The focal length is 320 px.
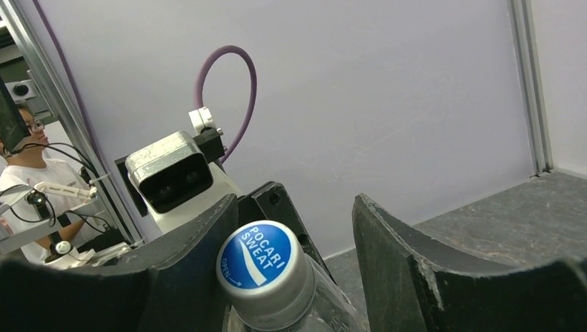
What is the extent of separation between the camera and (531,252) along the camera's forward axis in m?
0.542

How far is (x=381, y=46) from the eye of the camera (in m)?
0.715

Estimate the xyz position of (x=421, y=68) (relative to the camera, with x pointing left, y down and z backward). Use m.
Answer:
(-0.297, -0.226, -0.735)

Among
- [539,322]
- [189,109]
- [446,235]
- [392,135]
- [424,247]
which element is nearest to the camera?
[539,322]

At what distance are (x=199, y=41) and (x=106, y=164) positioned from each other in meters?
0.344

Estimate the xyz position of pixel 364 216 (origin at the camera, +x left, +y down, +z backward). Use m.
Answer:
(-0.027, 0.019, -0.122)

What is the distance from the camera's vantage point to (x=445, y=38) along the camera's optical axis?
72.2 cm

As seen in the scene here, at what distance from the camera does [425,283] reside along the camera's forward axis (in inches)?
2.56

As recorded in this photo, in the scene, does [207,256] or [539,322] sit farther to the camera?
[207,256]

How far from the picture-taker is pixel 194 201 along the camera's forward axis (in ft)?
0.709

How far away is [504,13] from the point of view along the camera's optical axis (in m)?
0.719

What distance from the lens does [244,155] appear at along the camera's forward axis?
2.455 feet

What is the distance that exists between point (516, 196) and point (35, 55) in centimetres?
104.7

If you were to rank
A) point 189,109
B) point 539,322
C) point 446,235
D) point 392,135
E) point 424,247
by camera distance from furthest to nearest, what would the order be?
1. point 392,135
2. point 189,109
3. point 446,235
4. point 424,247
5. point 539,322

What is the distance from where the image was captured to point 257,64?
2.298ft

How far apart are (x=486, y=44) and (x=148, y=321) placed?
0.882m

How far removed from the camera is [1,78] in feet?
1.687

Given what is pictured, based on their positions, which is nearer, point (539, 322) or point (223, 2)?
point (539, 322)

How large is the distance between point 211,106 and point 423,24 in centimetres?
51.0

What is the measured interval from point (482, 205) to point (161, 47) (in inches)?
30.99

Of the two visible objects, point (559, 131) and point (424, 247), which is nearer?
point (424, 247)

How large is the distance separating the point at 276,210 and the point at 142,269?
146 millimetres

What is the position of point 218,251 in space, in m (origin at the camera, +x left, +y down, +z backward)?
(0.026, 0.029, -0.110)
